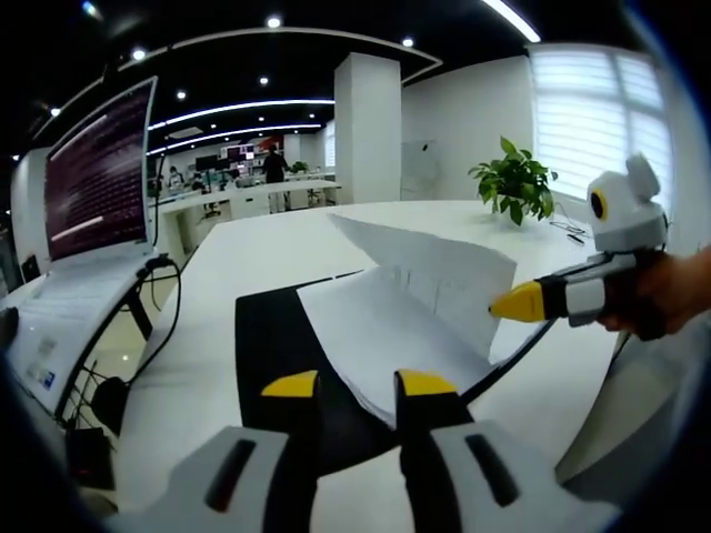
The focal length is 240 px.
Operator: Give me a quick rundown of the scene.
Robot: A gripper with yellow tips is in the foreground, and a second handheld gripper on the right is holding up a sheet of white paper over a black mat. There's an open laptop on the left and a green plant toward the back right. People and more workstations are visible in the background.
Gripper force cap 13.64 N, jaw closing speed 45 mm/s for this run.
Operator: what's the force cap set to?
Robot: The gripper force cap is 13.64 N.
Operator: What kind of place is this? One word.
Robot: Office
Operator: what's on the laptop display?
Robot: It shows lines of light text on a dark purplish background.
Operator: So how far away from us is the point at (267,332) in this picture?
Robot: Relative to the camera, the point at (267,332) sits at a depth of 0.3 meters.
Operator: Could you estimate how far pixel (438,197) is from the camera?
Robot: Measured from the camera, pixel (438,197) is 3.3 meters away.
